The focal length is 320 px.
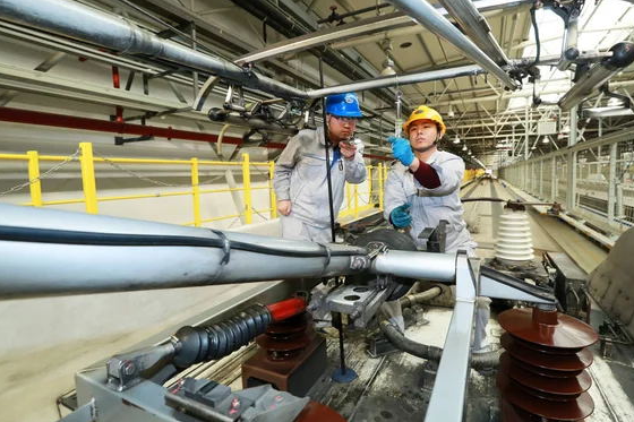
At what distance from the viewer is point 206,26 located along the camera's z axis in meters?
2.89

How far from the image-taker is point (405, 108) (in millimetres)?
6947

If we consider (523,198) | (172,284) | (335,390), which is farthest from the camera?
(523,198)

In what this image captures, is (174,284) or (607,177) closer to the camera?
(174,284)

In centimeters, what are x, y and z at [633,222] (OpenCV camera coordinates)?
(325, 11, 327)

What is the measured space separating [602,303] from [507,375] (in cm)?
154

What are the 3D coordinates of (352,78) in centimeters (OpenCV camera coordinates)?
(53, -197, 469)

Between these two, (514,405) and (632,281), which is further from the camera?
(632,281)

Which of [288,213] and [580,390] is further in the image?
[288,213]

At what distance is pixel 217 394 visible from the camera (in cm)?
60

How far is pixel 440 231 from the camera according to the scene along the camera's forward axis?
1.50 meters

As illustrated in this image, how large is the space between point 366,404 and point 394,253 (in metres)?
0.81

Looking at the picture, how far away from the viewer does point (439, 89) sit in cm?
841

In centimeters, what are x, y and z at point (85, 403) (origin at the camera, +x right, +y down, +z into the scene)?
(-52, 43, 72)

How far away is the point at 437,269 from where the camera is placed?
1.03 m

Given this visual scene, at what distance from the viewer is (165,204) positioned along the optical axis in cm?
433

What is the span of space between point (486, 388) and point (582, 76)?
1668 mm

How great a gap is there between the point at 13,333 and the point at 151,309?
2.50 feet

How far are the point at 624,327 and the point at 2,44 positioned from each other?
4986 millimetres

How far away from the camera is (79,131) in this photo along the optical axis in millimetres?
3371

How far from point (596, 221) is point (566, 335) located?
3.97 m

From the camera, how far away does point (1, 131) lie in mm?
2834

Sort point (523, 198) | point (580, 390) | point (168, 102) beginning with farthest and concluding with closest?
1. point (523, 198)
2. point (168, 102)
3. point (580, 390)
